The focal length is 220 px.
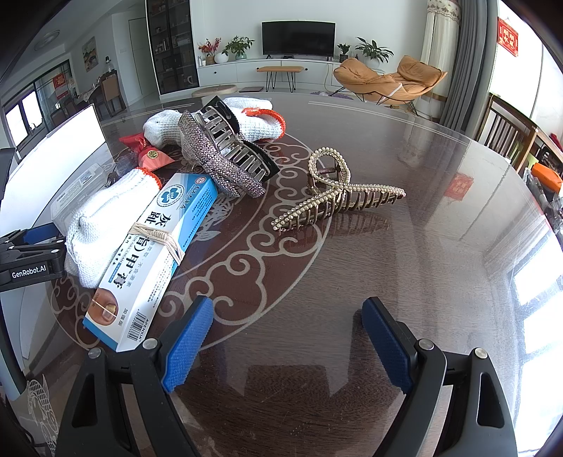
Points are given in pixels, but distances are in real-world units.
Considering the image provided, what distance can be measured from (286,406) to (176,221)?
0.129 metres

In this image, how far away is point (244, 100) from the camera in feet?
0.798

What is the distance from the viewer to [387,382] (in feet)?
0.297

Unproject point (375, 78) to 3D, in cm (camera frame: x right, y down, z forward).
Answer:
(63.5, -115.0, 110.8)

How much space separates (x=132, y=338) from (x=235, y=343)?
0.202 ft

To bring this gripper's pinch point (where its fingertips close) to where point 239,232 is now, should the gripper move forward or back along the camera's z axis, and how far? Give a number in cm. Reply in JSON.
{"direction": "forward", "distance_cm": 2.6}

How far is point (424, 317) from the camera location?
0.367 feet

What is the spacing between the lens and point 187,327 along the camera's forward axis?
8.3 centimetres

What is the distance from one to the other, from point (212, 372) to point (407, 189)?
0.731ft

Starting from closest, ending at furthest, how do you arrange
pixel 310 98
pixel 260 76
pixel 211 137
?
1. pixel 211 137
2. pixel 310 98
3. pixel 260 76

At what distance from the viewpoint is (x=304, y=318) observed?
0.117 m

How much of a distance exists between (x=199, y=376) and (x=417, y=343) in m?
0.108

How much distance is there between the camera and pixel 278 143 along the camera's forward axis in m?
0.237

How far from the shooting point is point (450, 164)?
0.232 m

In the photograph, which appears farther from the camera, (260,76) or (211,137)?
(260,76)

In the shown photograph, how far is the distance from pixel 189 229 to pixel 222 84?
3038mm

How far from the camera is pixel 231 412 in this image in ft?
0.274

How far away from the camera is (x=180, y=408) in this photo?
0.082 meters

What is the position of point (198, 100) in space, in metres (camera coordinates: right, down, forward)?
(-0.204, -0.335, 0.405)

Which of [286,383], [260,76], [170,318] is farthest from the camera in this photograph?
[260,76]

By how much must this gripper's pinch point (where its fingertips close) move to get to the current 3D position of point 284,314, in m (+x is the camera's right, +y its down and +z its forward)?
(-0.001, 0.005, -0.011)

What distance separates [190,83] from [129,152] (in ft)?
10.309

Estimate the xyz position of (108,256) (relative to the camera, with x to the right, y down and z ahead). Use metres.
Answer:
(-0.121, 0.011, 0.112)

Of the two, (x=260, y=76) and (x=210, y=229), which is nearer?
(x=210, y=229)

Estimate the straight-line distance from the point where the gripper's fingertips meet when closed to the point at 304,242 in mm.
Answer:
43

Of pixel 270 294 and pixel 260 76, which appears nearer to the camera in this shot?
pixel 270 294

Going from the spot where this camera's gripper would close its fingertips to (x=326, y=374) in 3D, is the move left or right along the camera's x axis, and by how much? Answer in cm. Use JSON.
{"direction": "right", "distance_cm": 2.1}
